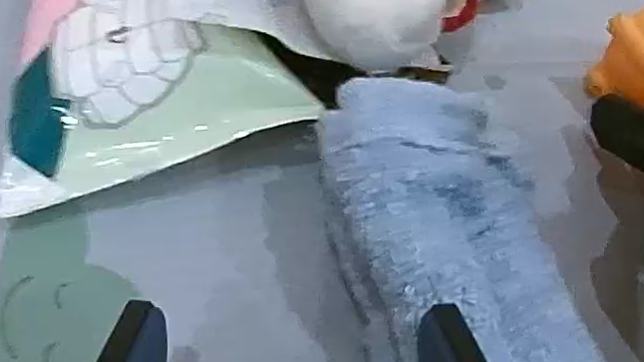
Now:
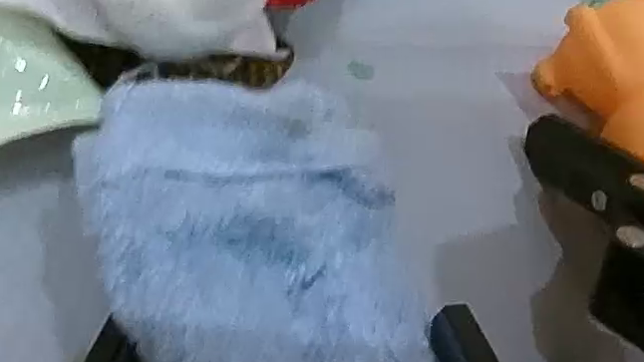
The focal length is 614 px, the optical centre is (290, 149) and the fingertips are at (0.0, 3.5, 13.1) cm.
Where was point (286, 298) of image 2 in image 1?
[470, 240]
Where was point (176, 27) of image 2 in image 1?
[389, 47]
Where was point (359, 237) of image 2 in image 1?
[514, 207]
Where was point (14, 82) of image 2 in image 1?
[250, 89]
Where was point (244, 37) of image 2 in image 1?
[424, 55]
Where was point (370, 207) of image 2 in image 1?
[519, 188]
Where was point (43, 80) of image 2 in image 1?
[272, 88]
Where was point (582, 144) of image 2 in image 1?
[636, 118]
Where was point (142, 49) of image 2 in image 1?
[358, 63]
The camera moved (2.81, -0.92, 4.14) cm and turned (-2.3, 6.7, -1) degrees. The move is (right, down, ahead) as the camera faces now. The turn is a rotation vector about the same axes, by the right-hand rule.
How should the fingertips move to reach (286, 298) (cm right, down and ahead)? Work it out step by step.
Match in image 1: (470, 240)
Lens distortion: too large to triangulate
Estimated depth ≈ 9.9 cm
Right of the camera = (x - centre x) * depth / focal length = (286 - 290) * 9.9 / 614 = -0.1 cm
Down from the camera = (y - centre y) * depth / focal length = (298 - 149) * 9.9 / 614 = 2.4 cm
Offset = (right, down, depth) - fingertips = (-0.1, 2.4, 9.9) - (0.0, 3.5, 13.1) = (-0.1, -1.1, -3.2) cm
Between the fingers? maybe
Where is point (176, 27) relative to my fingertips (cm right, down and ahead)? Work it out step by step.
Match in image 1: (389, 47)
Lens distortion: small
With the camera's turn undone = (389, 47) rotated by (2.3, -6.7, 1) degrees = (319, 24)
Parallax in x = 319 - 176 = 143 px
Pixels from centre = 319 - 290 = 29 px
Depth = (focal length * move right - pixels from centre * move ahead) / parallax = (614 * 2.81 - 29 * 4.14) / 143 = (1725.34 - 120.06) / 143 = 1605.28 / 143 = 11.2 cm
Right of the camera = (x - centre x) * depth / focal length = (176 - 290) * 11.2 / 614 = -2.1 cm
Down from the camera = (y - centre y) * depth / focal length = (27 - 149) * 11.2 / 614 = -2.2 cm
Offset = (right, down, depth) - fingertips = (-2.1, -2.2, 11.2) - (0.0, 3.5, 13.1) = (-2.1, -5.7, -1.9) cm
Between the fingers? no
